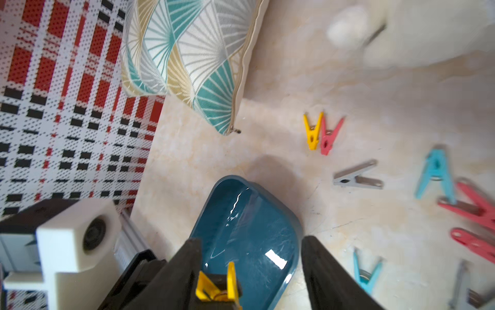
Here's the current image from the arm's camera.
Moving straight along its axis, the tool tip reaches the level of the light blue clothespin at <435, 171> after 10.3 cm.
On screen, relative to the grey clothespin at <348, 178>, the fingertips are lower.
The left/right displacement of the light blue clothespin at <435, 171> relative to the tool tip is 20.2 cm to the right.
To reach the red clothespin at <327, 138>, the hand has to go right.
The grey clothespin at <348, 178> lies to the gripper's right.
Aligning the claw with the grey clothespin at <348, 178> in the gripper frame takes 12.9 cm to the right and 4.6 cm down.
